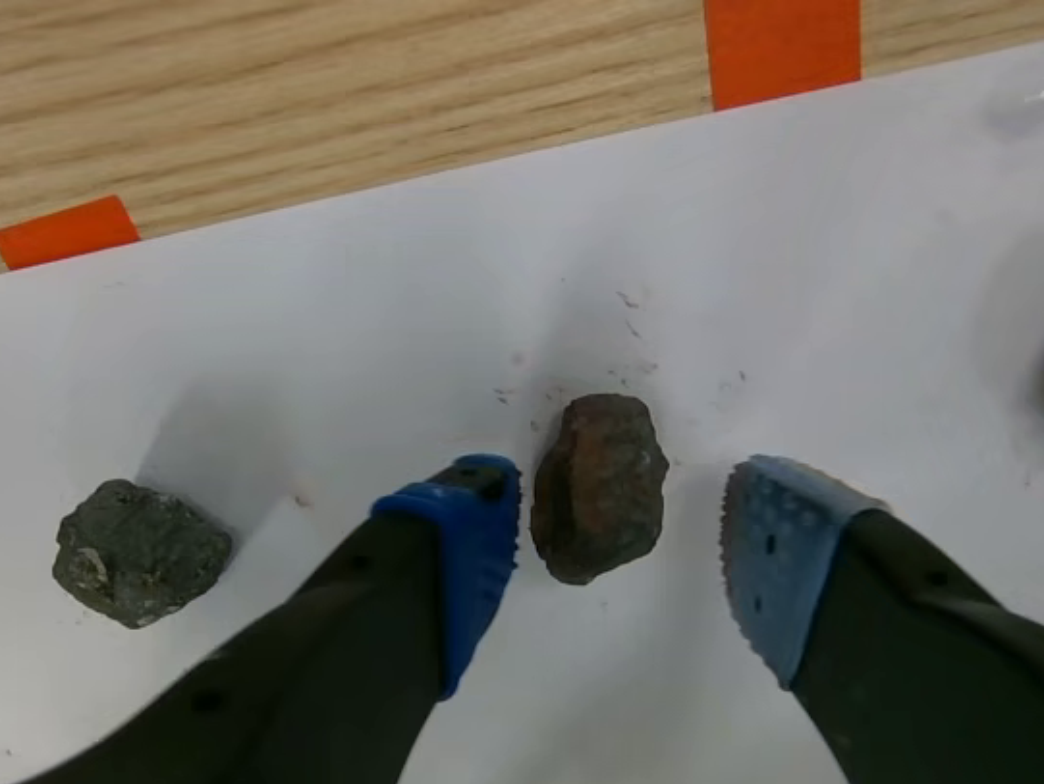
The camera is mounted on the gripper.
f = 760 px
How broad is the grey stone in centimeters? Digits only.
2.4
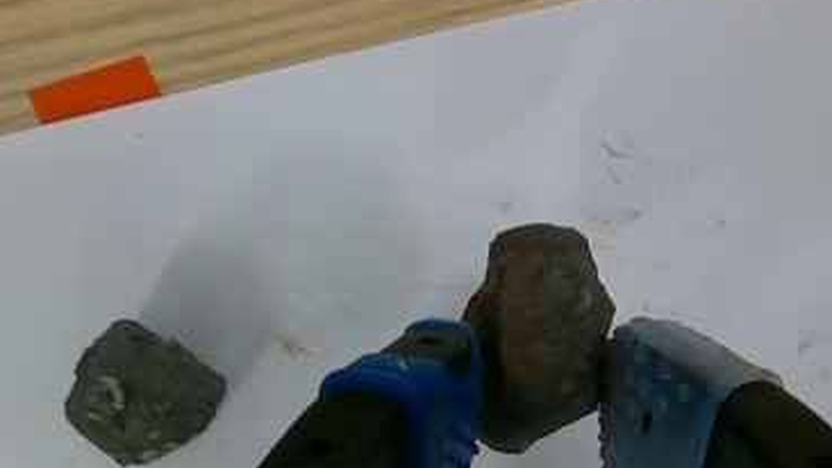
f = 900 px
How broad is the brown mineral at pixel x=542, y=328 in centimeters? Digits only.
2.0
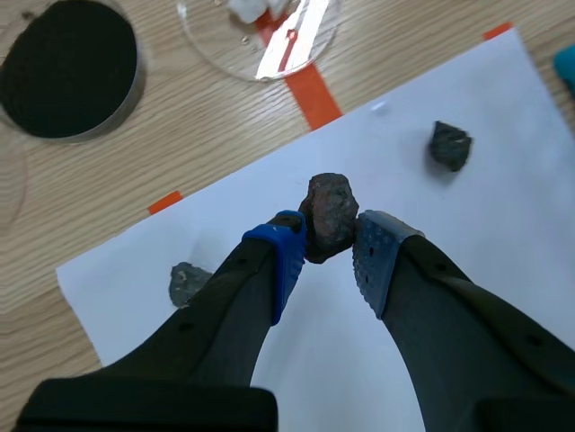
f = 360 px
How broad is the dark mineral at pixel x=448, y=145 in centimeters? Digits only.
2.1
